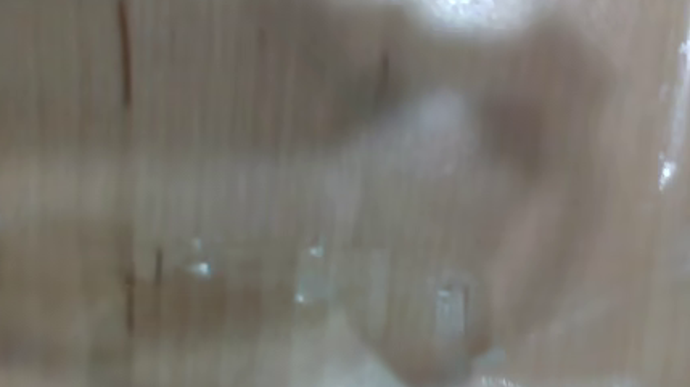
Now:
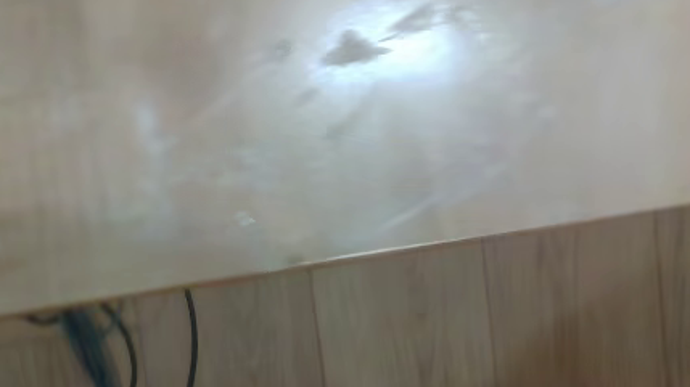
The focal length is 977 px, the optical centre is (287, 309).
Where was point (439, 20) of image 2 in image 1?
out of view
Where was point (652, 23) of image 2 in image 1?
out of view
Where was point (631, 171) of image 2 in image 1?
out of view
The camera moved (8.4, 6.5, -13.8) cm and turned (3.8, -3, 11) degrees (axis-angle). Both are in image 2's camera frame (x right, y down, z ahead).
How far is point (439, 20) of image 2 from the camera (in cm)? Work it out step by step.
In image 1: out of view, so can't triangulate
Depth by eye ≈ 30.8 cm
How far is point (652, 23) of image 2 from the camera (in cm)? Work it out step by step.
In image 1: out of view, so can't triangulate
Depth by eye ≈ 31.3 cm
